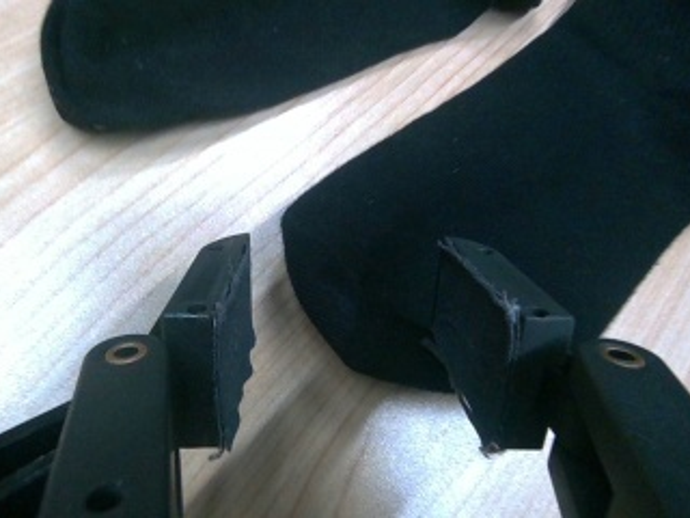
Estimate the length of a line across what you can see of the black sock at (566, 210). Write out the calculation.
True span: about 8.1 cm
Endpoints: (479, 84), (627, 297)
Span in the image = sqrt((627 - 479)^2 + (297 - 84)^2) = 259 px
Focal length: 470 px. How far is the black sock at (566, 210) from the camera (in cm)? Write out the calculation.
Distance from the camera = focal length * true span / span in the image = 470 * 8.1 / 259 = 14.7 cm
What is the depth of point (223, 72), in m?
0.139
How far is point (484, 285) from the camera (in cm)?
7.9
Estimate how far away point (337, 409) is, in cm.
10.9
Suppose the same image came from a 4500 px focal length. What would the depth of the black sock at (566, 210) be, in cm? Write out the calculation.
Distance from the camera = focal length * true span / span in the image = 4500 * 8.1 / 259 = 140.7 cm
